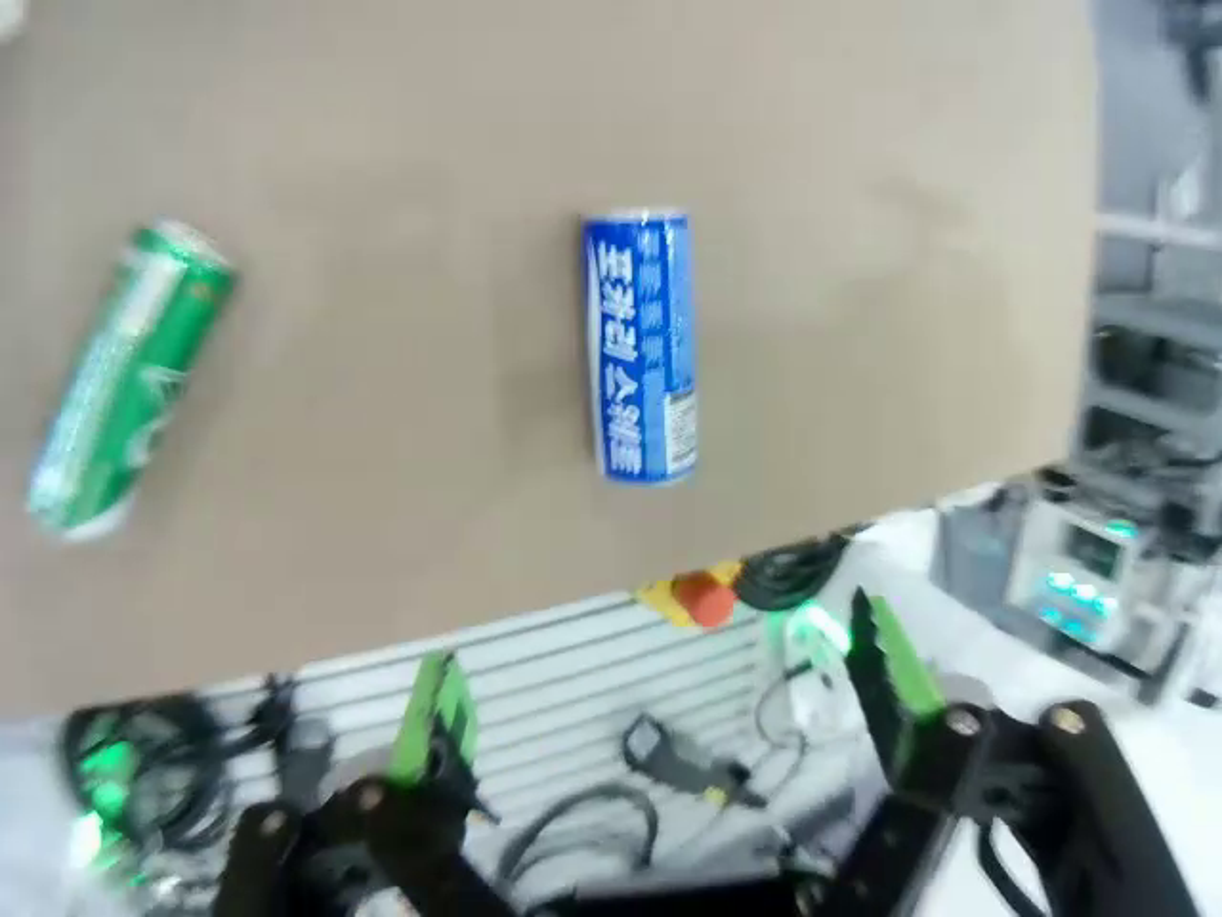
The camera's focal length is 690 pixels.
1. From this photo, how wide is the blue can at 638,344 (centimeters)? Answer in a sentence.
The real-world width of the blue can at 638,344 is close to 5cm.
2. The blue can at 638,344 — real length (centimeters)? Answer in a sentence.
The overall length of the blue can at 638,344 works out to 13cm.
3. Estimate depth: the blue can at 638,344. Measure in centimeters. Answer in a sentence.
The camera sees the blue can at 638,344 at a depth of 32cm.
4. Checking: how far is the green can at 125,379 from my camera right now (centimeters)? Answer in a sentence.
As far as I can tell, the green can at 125,379 is 22cm from the camera.
